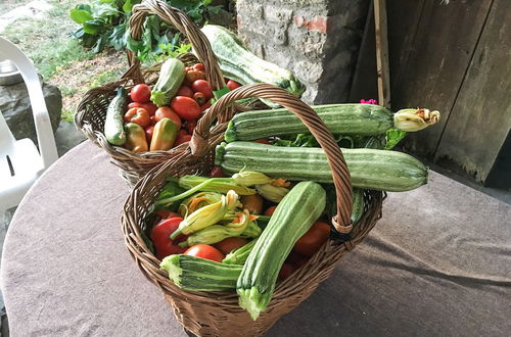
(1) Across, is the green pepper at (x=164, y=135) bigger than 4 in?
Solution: no
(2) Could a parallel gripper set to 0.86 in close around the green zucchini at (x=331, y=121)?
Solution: no
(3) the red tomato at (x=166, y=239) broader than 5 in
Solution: no
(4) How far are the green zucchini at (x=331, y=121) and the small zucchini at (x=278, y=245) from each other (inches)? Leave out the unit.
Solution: 11.9
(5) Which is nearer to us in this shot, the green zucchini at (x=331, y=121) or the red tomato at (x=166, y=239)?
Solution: red tomato
